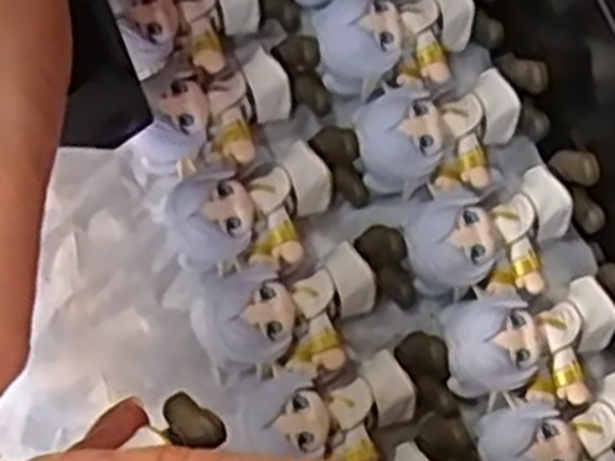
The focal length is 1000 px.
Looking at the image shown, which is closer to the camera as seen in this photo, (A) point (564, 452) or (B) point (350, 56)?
(A) point (564, 452)

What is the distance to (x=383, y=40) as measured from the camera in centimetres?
30.9

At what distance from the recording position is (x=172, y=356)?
304 mm

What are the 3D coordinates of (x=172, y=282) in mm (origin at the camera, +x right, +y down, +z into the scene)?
(-42, 16, 312)

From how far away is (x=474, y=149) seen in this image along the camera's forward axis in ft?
0.993

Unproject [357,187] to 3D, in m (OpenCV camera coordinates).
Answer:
(0.016, -0.014, 0.317)

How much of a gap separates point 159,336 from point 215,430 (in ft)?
0.320

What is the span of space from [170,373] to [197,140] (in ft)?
0.234

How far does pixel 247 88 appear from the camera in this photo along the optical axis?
12.22 inches

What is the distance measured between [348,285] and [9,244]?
0.128m

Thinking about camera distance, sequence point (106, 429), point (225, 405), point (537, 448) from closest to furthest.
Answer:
1. point (106, 429)
2. point (537, 448)
3. point (225, 405)

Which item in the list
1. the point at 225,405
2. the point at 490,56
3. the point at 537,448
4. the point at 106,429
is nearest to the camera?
the point at 106,429

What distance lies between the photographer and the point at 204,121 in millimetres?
307

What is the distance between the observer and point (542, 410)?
27.0cm

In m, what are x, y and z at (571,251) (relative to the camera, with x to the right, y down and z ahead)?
(0.082, 0.007, 0.310)

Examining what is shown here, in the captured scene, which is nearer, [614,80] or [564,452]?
[564,452]

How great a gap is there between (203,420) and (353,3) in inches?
5.83

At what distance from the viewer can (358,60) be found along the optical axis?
311 mm

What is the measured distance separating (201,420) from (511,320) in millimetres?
102

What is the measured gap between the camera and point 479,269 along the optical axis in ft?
0.946

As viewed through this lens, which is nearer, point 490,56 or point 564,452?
point 564,452

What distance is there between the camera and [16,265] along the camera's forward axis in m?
0.181

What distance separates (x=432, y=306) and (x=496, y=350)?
3.6 cm
